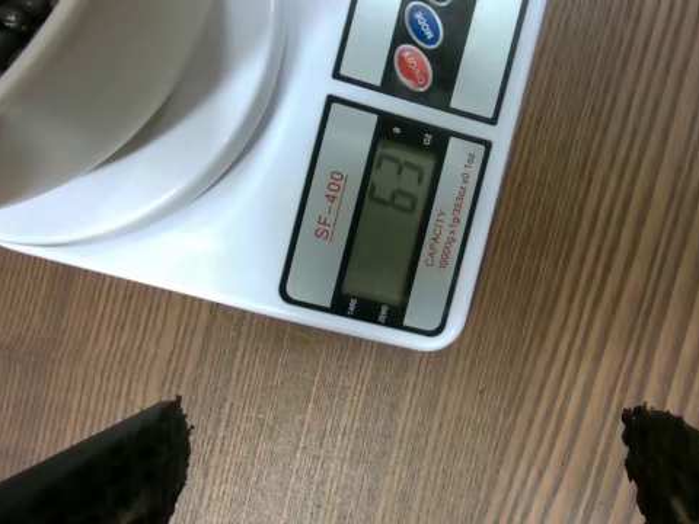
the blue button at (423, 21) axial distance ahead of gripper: 10 cm
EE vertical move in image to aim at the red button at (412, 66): up
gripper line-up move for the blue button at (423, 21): right: 0 cm, up: 8 cm
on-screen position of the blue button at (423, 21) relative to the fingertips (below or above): above
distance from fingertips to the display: 8 cm
